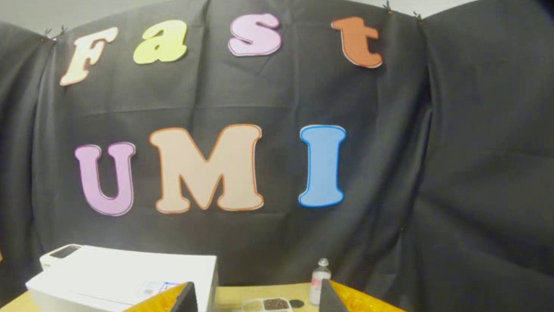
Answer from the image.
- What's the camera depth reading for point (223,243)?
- 73.4 cm
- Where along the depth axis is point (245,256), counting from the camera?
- 74.4 cm
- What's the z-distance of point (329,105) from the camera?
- 78.7 cm
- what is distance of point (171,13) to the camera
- 75.7 cm
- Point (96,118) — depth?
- 67.0 cm
